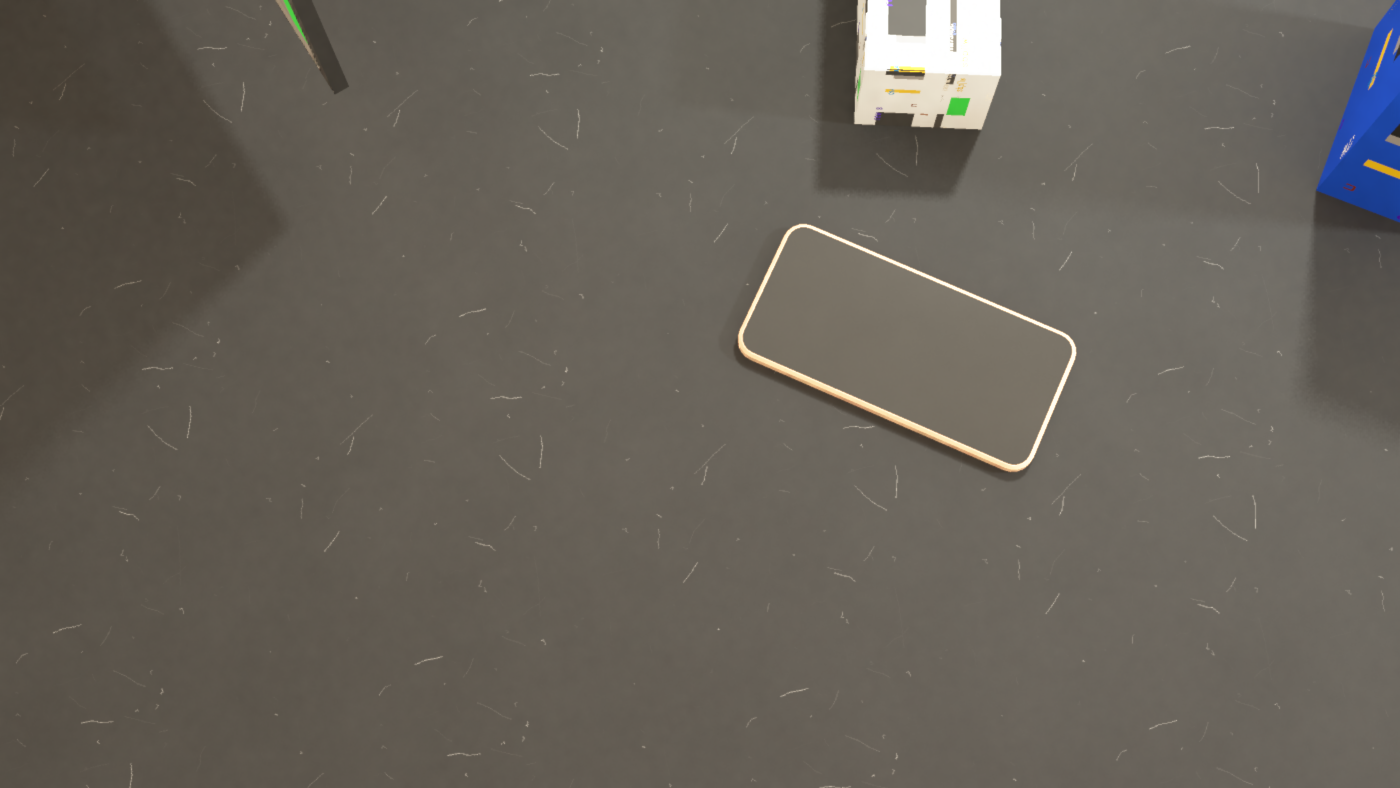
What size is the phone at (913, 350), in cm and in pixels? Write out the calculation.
Actual size ≈ 15.8 cm
Edge pixels: (761, 285), (1052, 409)
Size in the image = √((1052 − 761)² + (409 − 285)²) = 316 px
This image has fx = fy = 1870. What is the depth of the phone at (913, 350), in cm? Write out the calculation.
Distance from the camera = focal length × actual size / size in the image = 1870 × 15.8 / 316 = 93.5 cm
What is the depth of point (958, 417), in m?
0.934
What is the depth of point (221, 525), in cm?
92.9
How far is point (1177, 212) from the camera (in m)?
0.971
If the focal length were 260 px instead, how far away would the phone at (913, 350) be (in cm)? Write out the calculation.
Distance from the camera = focal length × actual size / size in the image = 260 × 15.8 / 316 = 13.0 cm
